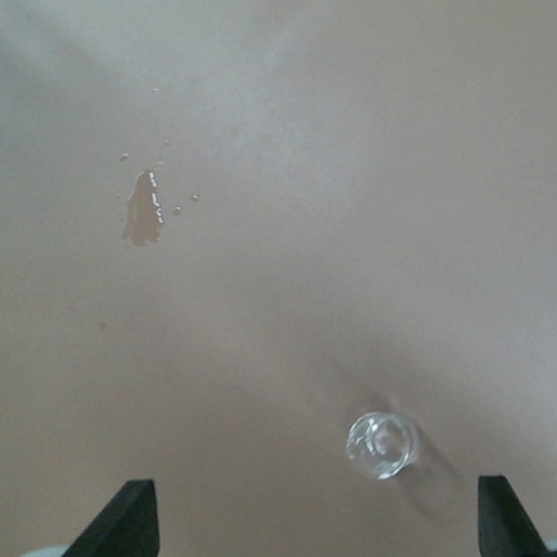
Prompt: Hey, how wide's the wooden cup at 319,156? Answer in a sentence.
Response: I can't spot any wooden cup.

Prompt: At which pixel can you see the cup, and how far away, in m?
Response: 384,446, 0.482 meters

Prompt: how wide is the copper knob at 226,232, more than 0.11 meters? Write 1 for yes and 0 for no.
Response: I don't see the copper knob anywhere in the frame.

